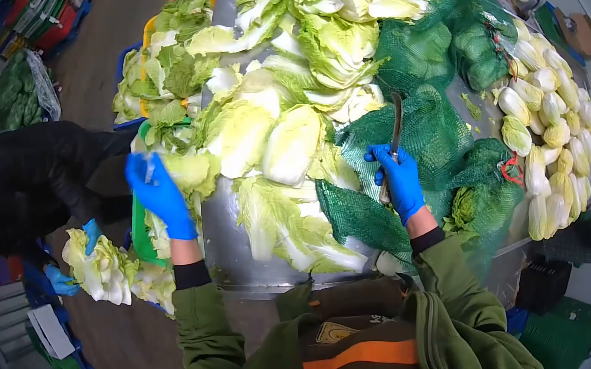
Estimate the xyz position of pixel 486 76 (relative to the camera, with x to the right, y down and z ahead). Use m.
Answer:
(0.621, -0.336, 0.514)

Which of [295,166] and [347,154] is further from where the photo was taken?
[347,154]

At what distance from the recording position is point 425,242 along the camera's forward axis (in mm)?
355

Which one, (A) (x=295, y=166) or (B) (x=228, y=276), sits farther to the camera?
(B) (x=228, y=276)

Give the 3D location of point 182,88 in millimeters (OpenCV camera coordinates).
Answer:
(-398, -330, 707)

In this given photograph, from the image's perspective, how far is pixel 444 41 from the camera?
1.808ft

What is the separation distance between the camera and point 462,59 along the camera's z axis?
1.817 feet

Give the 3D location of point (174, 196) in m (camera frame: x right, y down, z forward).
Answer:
(-0.189, 0.022, 0.336)

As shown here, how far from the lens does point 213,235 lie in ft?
1.961

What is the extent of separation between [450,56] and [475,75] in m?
0.105

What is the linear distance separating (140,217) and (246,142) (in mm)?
615

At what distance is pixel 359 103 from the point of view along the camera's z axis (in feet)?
1.936

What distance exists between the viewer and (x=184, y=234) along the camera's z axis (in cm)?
33.4

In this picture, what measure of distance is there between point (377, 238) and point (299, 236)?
191 mm

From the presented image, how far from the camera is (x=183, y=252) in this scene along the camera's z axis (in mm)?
336

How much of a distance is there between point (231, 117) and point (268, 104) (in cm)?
11.0

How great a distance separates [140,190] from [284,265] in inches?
15.10

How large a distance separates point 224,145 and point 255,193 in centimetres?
14.2

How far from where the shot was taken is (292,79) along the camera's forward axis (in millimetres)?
566

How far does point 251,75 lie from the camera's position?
54.0cm
